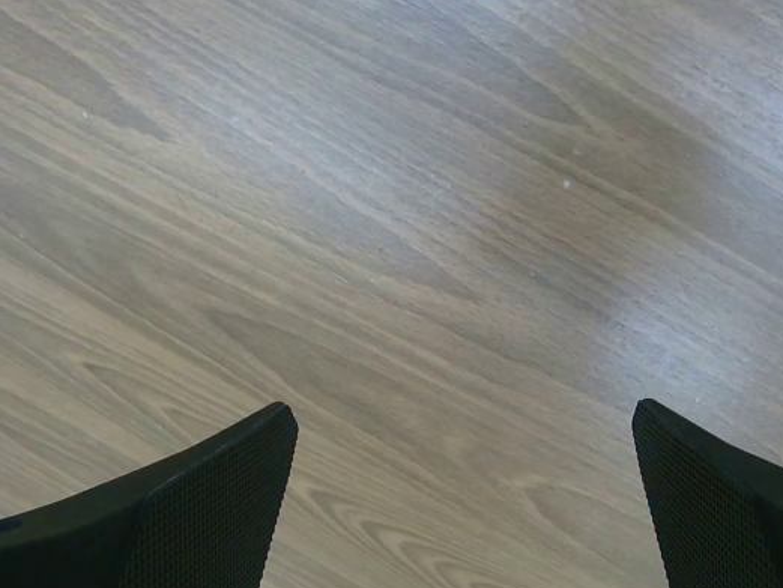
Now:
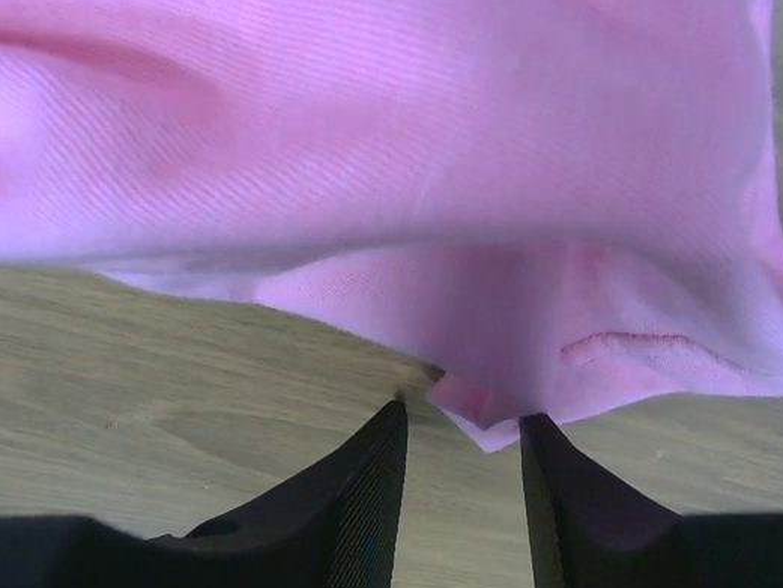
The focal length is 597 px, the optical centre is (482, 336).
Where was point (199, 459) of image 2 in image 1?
[535, 519]
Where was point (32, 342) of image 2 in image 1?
[489, 426]
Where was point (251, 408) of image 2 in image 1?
[589, 490]
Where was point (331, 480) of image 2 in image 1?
on the gripper
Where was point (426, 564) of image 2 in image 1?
out of view
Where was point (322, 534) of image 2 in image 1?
on the gripper
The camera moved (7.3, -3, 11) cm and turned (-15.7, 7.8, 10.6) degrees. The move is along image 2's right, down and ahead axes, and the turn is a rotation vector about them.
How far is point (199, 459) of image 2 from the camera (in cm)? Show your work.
In image 1: (535, 519)
Lens distortion: small
Without the rotation = (535, 519) rotated by (15.7, -7.8, -10.6) degrees = (469, 345)
Disparity in x = 469 - 199 = 270 px
Pixels from centre = 469 - 482 = -13 px
Depth = (focal length * move right - pixels from centre * move ahead) / disparity = (597 * 7.3 - (-13) * 11) / 270 = (4358.1 - (-143)) / 270 = 4501.1 / 270 = 16.7 cm
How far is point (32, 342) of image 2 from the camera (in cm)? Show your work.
In image 1: (489, 426)
Lens distortion: small
Without the rotation = (489, 426) rotated by (15.7, -7.8, -10.6) degrees = (409, 267)
Disparity in x = 409 - 32 = 377 px
Pixels from centre = 409 - 482 = -73 px
Depth = (focal length * move right - pixels from centre * move ahead) / disparity = (597 * 7.3 - (-73) * 11) / 377 = (4358.1 - (-803)) / 377 = 5161.1 / 377 = 13.7 cm
